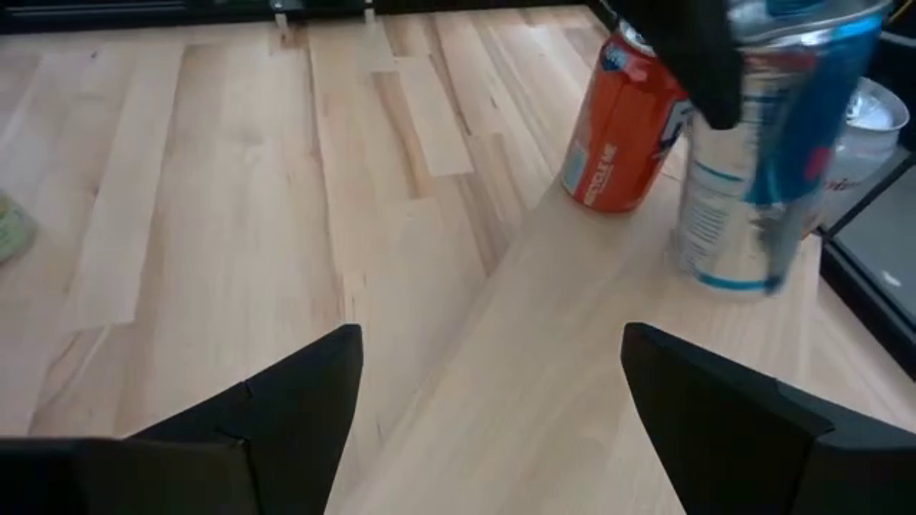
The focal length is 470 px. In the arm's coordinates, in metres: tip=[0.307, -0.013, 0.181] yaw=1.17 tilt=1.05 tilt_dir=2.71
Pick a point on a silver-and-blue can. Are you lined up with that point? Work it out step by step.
Silver-and-blue can: at (757, 158)
Where the gripper would land, going straight down: (459, 493)
Offset right in the image: about 0.113 m
Offset up in the image: about 0.097 m
Image right, in the arm's axes = (cos(yaw), sin(yaw)) = (cos(1.17), sin(1.17)) = (0.390, 0.921)
Image up, in the arm's axes = (-sin(yaw), cos(yaw)) = (-0.921, 0.390)
Move = offset right * image right + offset up * image up = 0.113 * (0.390, 0.921) + 0.097 * (-0.921, 0.390) = (-0.045, 0.142) m
New position = tip + move = (0.307, -0.013) + (-0.045, 0.142) = (0.262, 0.129) m
Distance to move = sqrt((-0.045)^2 + 0.142^2) = 0.149 m
Lined up (within 0.02 m)? 0.149 >= 0.02, so no
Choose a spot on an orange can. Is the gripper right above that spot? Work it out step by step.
Orange can: at (617, 128)
Where the gripper would land, going straight down: (459, 493)
Offset right in the image: about 0.092 m
Offset up in the image: about 0.189 m
Image right, in the arm's axes = (cos(yaw), sin(yaw)) = (cos(1.17), sin(1.17)) = (0.390, 0.921)
Image up, in the arm's axes = (-sin(yaw), cos(yaw)) = (-0.921, 0.390)
Move = offset right * image right + offset up * image up = 0.092 * (0.390, 0.921) + 0.189 * (-0.921, 0.390) = (-0.138, 0.158) m
New position = tip + move = (0.307, -0.013) + (-0.138, 0.158) = (0.169, 0.145) m
Distance to move = sqrt((-0.138)^2 + 0.158^2) = 0.210 m
Lined up (within 0.02 m)? 0.210 >= 0.02, so no
